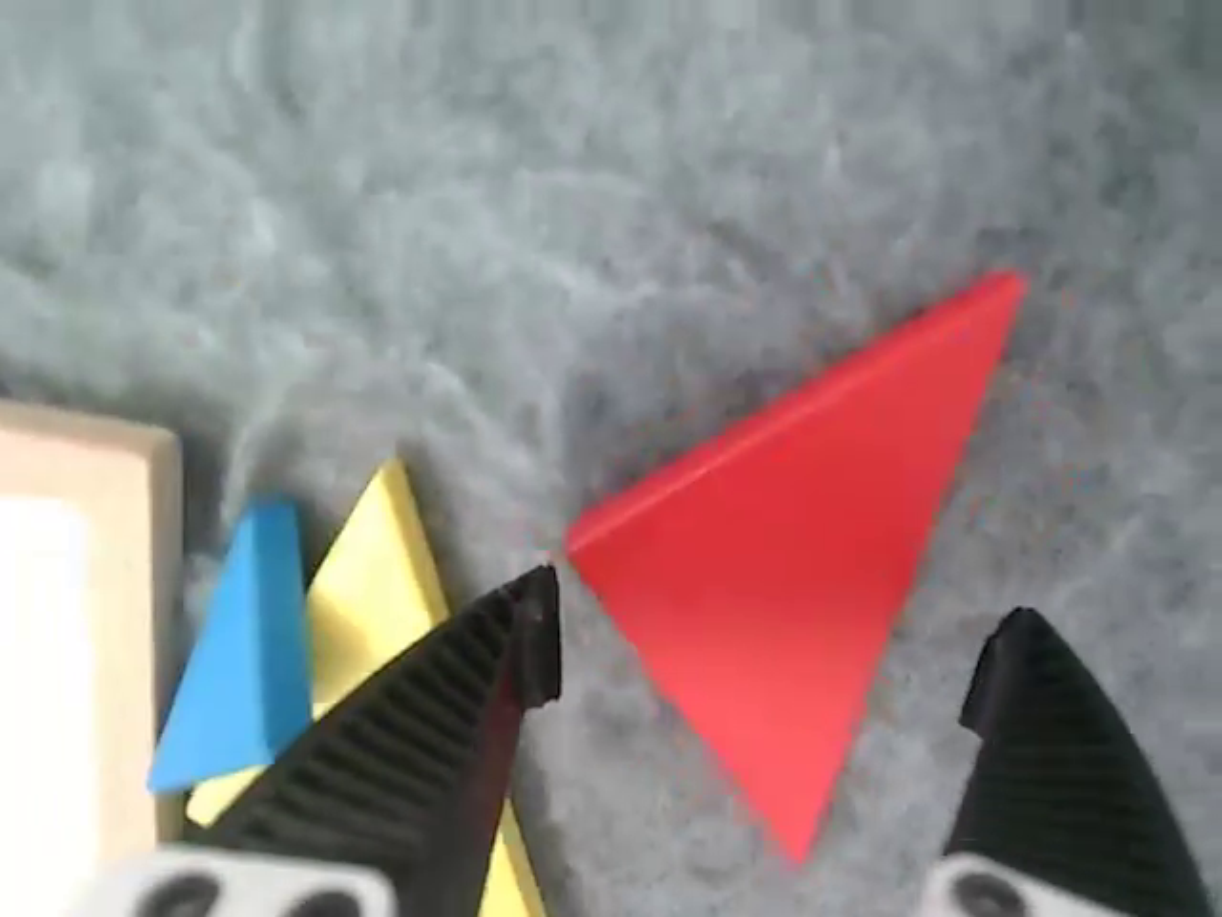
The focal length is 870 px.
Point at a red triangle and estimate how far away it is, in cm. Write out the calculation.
Pixel: (802, 537)
Opposite edges: (656, 472), (915, 571)
Span in the image = √((915 - 656)² + (571 - 472)²) = 277 px
Physical span ≈ 3.8 cm
Distance = focal length · physical span / span in the image = 870 · 3.8 / 277 = 11.9 cm
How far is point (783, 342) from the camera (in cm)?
11.8
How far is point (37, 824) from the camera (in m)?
0.140
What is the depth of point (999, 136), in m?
0.109
